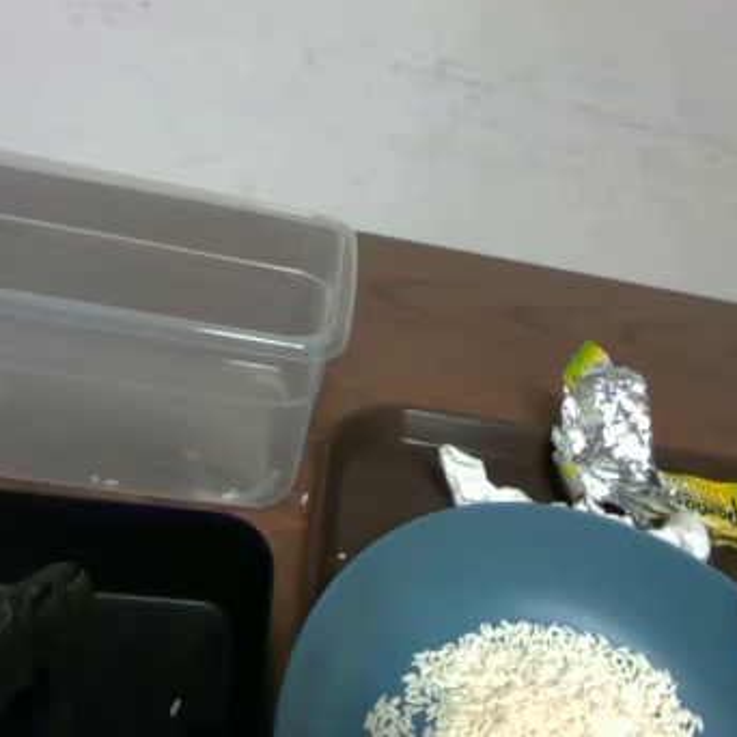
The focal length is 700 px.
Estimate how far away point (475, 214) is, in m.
0.613
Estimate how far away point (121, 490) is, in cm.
30.9
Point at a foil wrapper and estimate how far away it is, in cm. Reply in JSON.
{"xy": [606, 457], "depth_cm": 36.1}
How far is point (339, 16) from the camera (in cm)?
52.5
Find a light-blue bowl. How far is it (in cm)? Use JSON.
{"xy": [513, 561], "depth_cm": 28.8}
